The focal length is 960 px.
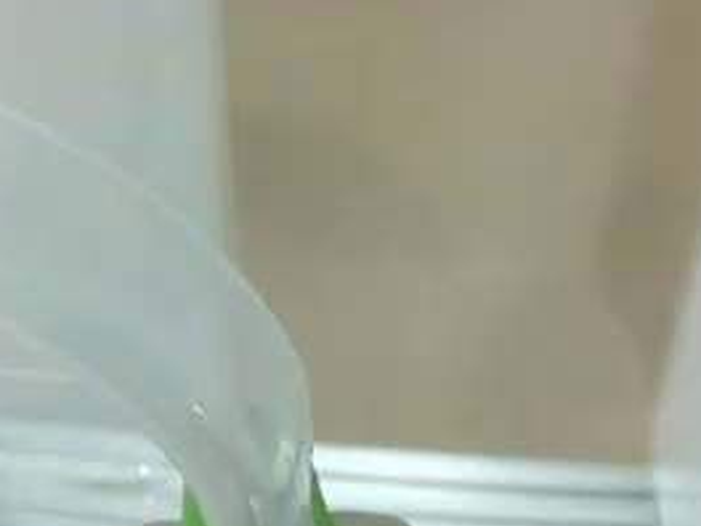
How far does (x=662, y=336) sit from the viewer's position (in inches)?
11.23

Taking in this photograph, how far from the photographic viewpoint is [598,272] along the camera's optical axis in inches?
10.64

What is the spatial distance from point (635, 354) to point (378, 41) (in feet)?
0.426

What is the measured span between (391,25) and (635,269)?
0.337 ft

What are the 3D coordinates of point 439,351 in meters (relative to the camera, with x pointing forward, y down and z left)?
(0.286, 0.026, -0.027)

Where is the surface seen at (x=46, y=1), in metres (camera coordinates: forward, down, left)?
(0.214, -0.062, 0.071)

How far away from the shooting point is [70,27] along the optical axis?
21.7 cm

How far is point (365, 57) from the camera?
0.230 m

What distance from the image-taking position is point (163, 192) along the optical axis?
24.3cm

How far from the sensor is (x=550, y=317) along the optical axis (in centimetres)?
27.9

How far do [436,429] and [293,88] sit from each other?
0.127 metres

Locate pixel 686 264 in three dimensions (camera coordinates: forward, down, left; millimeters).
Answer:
(269, 1, -97)

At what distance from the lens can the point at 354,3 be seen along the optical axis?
8.72 inches

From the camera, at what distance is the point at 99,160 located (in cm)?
23.4

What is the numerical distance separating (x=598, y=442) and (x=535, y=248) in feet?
0.280

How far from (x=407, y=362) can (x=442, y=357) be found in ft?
0.034

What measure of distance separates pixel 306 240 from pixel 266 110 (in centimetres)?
4.1

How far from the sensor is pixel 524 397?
298 mm
